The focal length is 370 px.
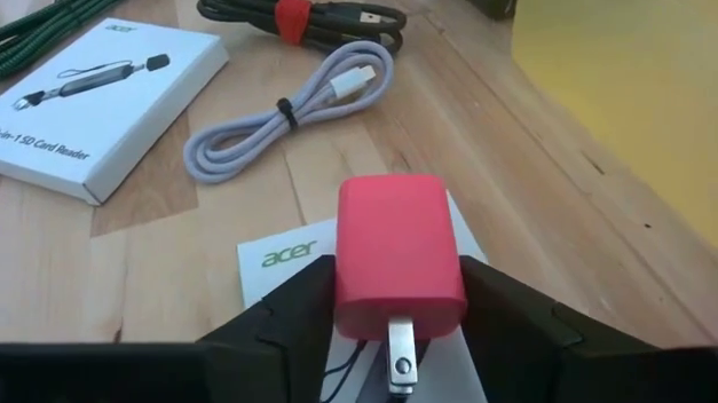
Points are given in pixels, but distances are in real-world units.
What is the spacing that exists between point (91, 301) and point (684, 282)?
22.9 cm

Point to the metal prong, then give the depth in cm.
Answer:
(400, 352), 8.9 cm

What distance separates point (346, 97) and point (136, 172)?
0.111 metres

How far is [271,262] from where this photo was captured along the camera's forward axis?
0.131m

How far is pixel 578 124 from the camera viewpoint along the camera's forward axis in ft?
0.631

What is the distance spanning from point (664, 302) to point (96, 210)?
238mm

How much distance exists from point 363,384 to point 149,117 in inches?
6.33

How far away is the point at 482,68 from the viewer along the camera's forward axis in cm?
22.2

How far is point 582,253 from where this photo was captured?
0.488ft

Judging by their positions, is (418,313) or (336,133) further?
(336,133)

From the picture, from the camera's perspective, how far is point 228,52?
0.783 feet

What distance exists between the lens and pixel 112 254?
15.4 centimetres

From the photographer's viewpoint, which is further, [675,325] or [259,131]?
[259,131]

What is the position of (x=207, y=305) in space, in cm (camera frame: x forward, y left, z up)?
(14.0, 5.7, -3.9)

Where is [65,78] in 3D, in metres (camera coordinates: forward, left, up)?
(0.198, 0.157, 0.066)

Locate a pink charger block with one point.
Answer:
(396, 254)

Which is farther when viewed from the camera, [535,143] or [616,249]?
[535,143]

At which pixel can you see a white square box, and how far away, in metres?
[281,259], 0.132 metres

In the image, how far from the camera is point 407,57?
23.0 cm

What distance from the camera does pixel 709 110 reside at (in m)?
0.178
